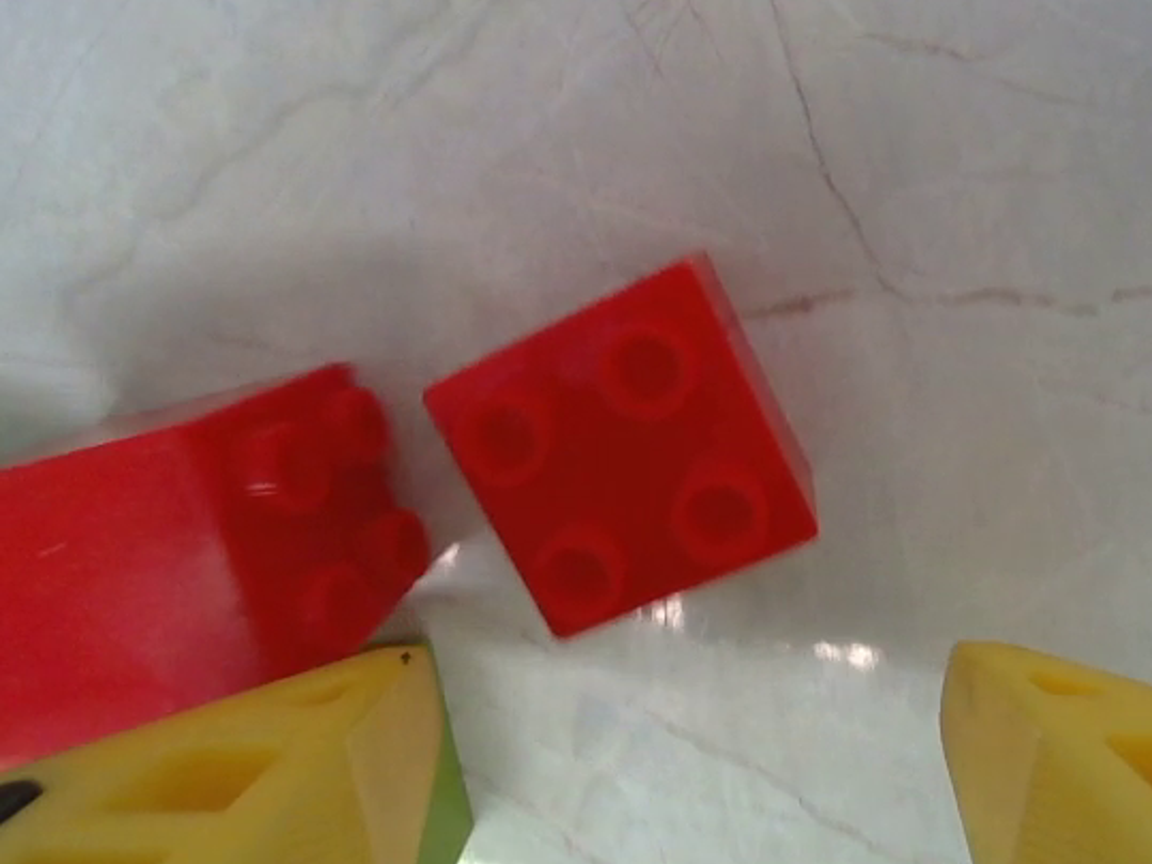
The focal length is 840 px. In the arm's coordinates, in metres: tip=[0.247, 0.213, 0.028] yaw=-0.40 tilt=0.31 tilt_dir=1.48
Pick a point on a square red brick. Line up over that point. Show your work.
Square red brick: at (623, 448)
Where the gripper would land: (699, 619)
Error right in the picture ~ -0.005 m
Error up in the picture ~ 0.028 m
Picture right, in the arm's axes = (cos(yaw), sin(yaw)) = (cos(-0.40), sin(-0.40)) = (0.921, -0.389)
Picture up, in the arm's axes = (-sin(yaw), cos(yaw)) = (0.389, 0.921)
Move = error right * picture right + error up * picture up = -0.005 * (0.921, -0.389) + 0.028 * (0.389, 0.921) = (0.006, 0.028) m
Target = tip + move = (0.247, 0.213) + (0.006, 0.028) = (0.253, 0.241) m
Distance to move = sqrt(0.006**2 + 0.028**2) = 0.029 m
Lined up before the move (within 0.02 m)? 0.029 >= 0.02, so no
